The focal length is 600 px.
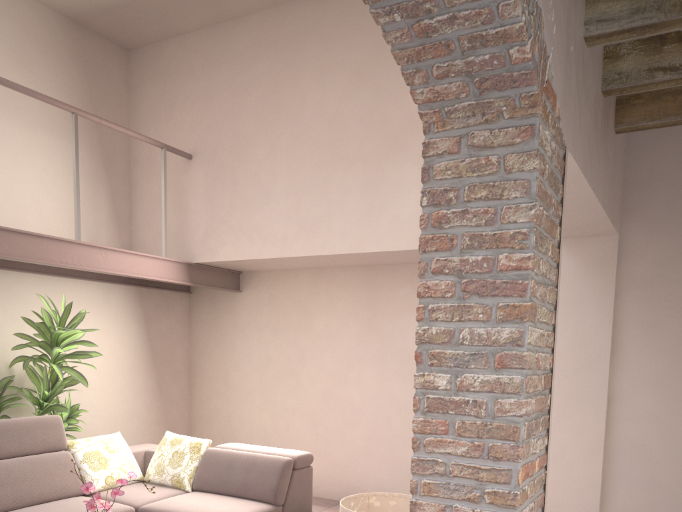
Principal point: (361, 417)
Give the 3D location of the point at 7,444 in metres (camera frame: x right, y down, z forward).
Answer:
(-2.34, 0.18, 3.99)

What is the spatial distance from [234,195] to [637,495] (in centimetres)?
408

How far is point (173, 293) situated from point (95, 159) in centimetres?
142

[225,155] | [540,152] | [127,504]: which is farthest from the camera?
[225,155]

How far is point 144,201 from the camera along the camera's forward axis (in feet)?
19.3

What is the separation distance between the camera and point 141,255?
16.7ft

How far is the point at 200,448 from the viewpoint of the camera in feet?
15.3

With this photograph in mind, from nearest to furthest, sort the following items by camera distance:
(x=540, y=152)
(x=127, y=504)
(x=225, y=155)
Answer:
(x=540, y=152) → (x=127, y=504) → (x=225, y=155)

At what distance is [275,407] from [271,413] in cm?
8

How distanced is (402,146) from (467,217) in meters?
2.90

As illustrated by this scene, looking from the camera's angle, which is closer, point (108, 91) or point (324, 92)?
point (324, 92)

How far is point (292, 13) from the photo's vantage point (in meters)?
4.90

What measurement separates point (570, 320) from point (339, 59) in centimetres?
276

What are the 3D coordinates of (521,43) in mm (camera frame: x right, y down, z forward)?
(449, -1051, 1696)

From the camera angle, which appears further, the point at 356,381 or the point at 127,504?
the point at 356,381

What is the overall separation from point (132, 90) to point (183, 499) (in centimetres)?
415

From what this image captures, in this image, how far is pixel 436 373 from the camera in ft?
6.91

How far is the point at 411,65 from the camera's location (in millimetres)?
1853

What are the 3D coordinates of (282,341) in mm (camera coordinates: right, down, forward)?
(-798, -767, 6064)

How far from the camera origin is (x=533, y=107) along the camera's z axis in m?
1.88

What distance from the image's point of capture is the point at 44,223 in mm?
5191

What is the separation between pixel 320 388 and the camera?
5.90 m

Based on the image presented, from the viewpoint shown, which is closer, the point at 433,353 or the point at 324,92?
the point at 433,353
